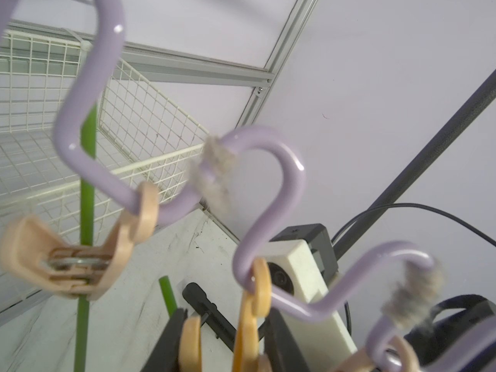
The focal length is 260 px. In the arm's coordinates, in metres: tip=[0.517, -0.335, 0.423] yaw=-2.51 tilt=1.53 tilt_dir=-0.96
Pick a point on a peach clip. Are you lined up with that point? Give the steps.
Peach clip: at (246, 333)
Where the gripper would land, going straight down: (228, 323)
Gap right in the picture ~ -0.003 m
Gap up in the picture ~ -0.014 m
Picture right, in the arm's axes = (cos(yaw), sin(yaw)) = (cos(-2.51), sin(-2.51)) = (-0.807, -0.590)
Picture up, in the arm's axes = (-sin(yaw), cos(yaw)) = (0.590, -0.807)
Move = gap right * picture right + gap up * picture up = -0.003 * (-0.807, -0.590) + (-0.014) * (0.590, -0.807) = (-0.006, 0.013) m
Target = tip + move = (0.517, -0.335) + (-0.006, 0.013) = (0.511, -0.322) m
Distance to move = sqrt((-0.006)**2 + 0.013**2) = 0.014 m
Lined up (within 0.02 m)? 0.014 < 0.02, so yes
